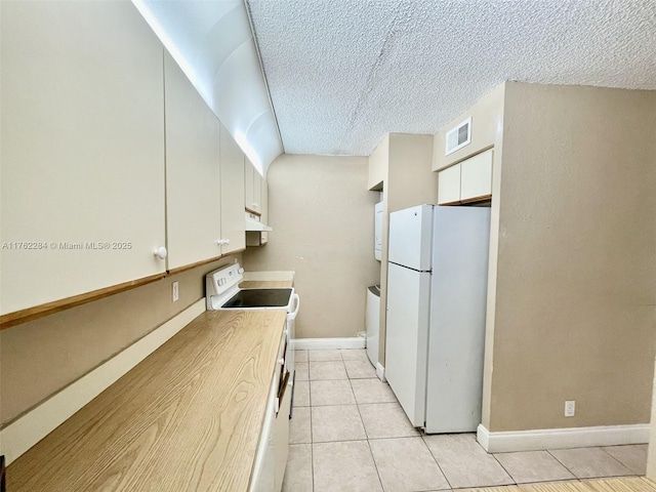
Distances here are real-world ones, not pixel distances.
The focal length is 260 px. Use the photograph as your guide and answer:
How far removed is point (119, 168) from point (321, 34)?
48.4 inches

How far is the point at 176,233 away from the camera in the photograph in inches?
38.8

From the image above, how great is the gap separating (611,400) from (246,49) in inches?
132

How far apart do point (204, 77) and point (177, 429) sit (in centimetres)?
158

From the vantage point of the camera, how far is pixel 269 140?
277 centimetres

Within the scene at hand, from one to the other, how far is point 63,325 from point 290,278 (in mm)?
2656

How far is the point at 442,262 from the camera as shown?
6.37 feet

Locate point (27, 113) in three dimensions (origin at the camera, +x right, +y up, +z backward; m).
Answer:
(-0.54, 0.24, -0.47)

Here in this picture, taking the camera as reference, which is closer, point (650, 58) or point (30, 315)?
point (30, 315)

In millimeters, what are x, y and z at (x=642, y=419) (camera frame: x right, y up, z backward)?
(2294, -1268, -1901)

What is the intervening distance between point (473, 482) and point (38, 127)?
247cm

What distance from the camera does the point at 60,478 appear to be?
0.60 metres

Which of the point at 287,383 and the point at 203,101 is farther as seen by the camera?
the point at 287,383

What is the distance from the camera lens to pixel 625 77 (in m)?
1.67

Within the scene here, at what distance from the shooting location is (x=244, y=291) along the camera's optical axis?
2.58m

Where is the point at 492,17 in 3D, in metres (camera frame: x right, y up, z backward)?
(0.77, 1.06, -1.21)

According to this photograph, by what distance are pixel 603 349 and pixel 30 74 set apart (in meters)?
3.04

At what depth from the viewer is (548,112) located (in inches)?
69.6

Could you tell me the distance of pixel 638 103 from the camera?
1.79 m

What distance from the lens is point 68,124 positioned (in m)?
0.54

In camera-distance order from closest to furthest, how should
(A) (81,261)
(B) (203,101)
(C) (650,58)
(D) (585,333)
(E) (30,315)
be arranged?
1. (E) (30,315)
2. (A) (81,261)
3. (B) (203,101)
4. (C) (650,58)
5. (D) (585,333)

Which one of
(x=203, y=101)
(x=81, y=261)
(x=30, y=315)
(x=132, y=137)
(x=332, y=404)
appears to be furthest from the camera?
(x=332, y=404)

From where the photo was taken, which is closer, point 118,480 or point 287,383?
point 118,480
